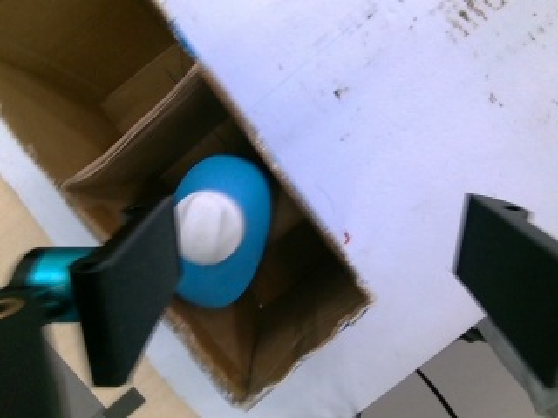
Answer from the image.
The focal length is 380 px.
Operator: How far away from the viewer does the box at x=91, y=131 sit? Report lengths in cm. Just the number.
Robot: 28.9
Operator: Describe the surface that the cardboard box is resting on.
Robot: It is a flat, whitish surface with some dark scuffs and specks.
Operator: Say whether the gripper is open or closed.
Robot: The gripper is open, with its two dark fingers spread wide apart.
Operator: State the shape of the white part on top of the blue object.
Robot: Round, like a disc
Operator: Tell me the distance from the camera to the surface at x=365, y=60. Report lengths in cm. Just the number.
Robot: 34.9
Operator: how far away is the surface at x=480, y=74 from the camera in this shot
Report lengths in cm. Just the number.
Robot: 34.7
